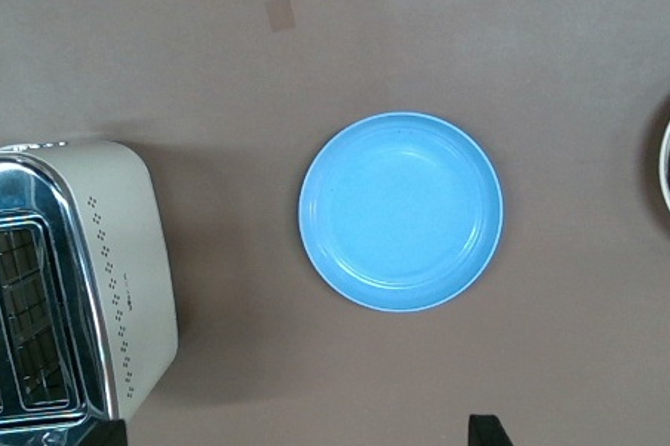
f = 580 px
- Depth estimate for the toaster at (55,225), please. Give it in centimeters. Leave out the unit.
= 40.9
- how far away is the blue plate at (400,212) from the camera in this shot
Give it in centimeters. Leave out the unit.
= 57.6
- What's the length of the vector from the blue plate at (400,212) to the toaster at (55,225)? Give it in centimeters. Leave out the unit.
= 31.3
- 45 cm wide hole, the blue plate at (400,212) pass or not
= yes
